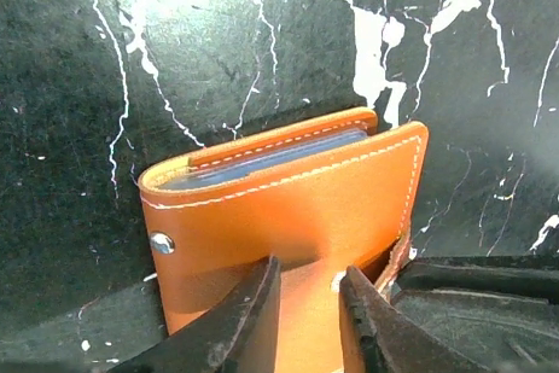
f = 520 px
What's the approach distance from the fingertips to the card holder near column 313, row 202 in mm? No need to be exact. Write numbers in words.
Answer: Seven millimetres
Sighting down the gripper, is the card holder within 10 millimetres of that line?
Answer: No
